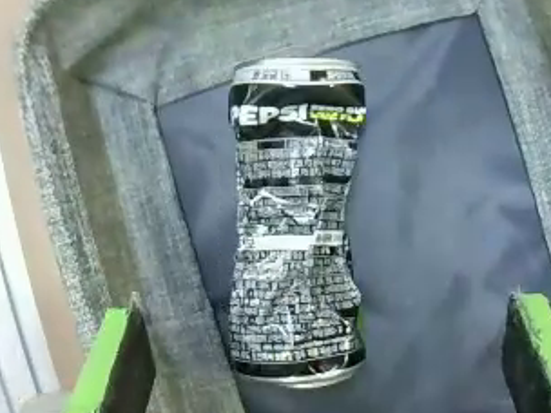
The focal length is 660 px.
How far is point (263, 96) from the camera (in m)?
0.255
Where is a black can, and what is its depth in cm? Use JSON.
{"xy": [298, 109], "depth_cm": 25.3}
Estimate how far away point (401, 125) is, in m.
0.300
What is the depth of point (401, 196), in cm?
29.8
